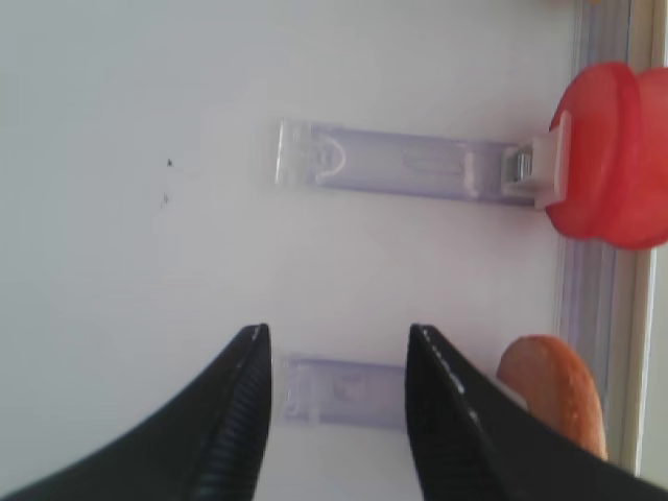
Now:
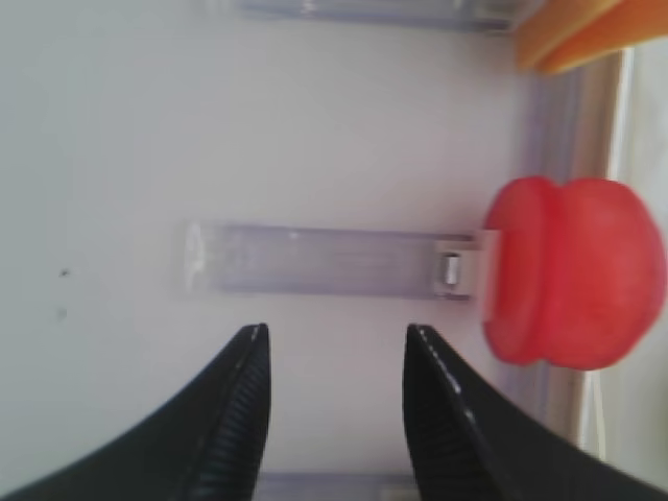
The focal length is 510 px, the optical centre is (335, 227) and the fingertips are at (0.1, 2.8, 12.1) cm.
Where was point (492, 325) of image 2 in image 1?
[562, 207]
